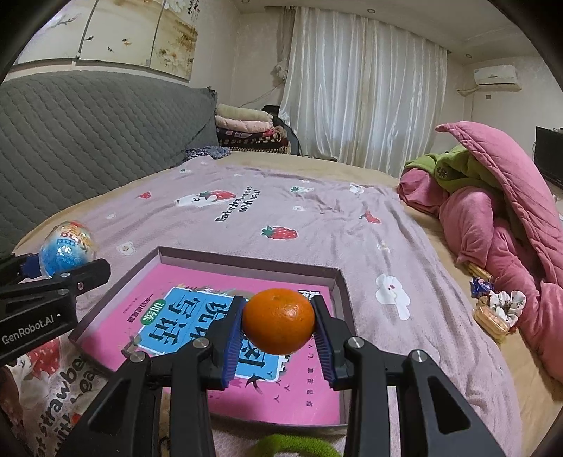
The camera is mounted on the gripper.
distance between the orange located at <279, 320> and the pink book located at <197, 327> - 17.5 cm
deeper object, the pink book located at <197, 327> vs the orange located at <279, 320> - The pink book
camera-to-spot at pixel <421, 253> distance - 40.0 cm
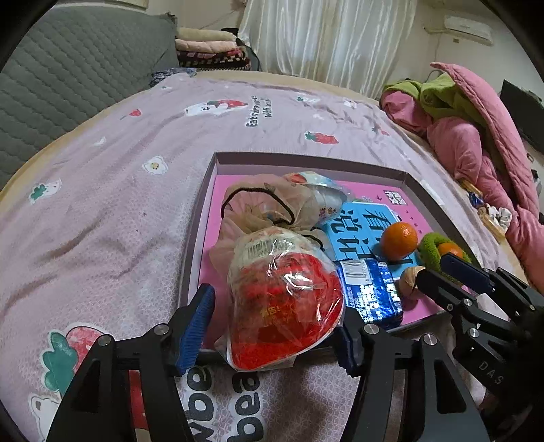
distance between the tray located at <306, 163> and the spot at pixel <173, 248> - 19.7 cm
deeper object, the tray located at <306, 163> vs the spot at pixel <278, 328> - The tray located at <306, 163>
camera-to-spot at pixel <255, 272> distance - 8.7 cm
